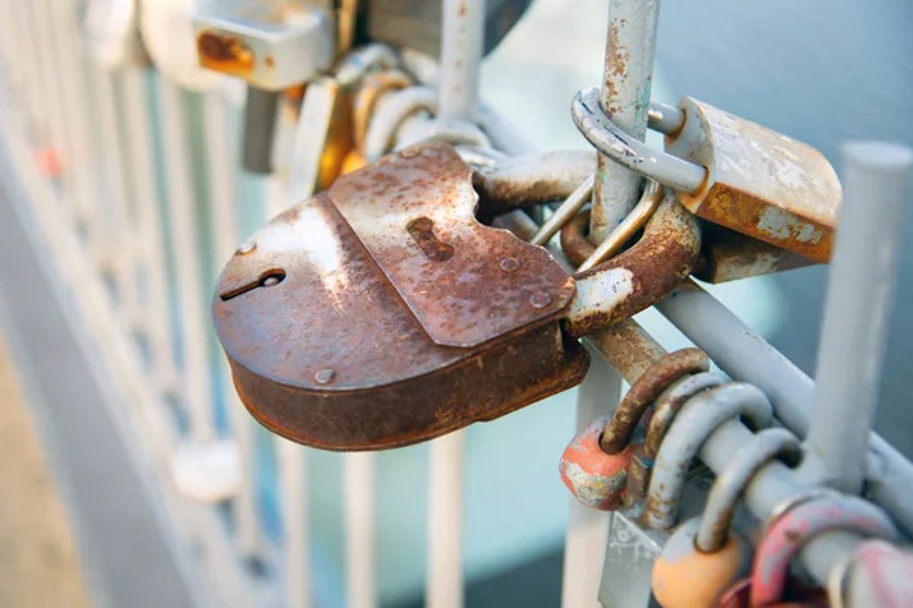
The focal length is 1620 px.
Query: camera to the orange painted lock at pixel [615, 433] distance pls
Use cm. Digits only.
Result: 42.6
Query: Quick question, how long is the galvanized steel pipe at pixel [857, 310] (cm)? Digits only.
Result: 7.8
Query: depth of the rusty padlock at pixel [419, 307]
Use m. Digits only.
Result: 0.446
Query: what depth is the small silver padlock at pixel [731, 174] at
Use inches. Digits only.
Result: 17.0
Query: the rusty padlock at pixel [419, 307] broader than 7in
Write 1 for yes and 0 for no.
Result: 0
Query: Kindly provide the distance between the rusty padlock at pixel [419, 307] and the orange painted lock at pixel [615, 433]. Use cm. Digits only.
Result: 6.5
